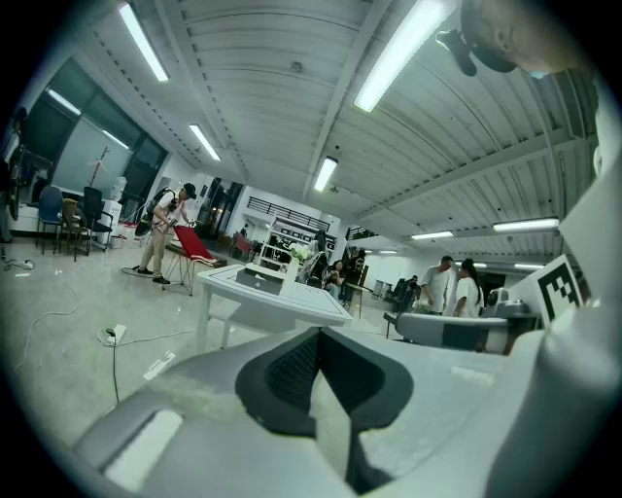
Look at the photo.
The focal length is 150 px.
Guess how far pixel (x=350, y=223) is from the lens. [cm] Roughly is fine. 417 cm
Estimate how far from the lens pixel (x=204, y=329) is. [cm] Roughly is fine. 57 cm
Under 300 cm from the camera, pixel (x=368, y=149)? yes
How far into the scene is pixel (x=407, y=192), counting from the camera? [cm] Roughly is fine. 237 cm
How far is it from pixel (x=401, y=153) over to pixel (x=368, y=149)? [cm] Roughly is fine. 48 cm
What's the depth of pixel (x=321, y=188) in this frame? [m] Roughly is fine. 2.76 m
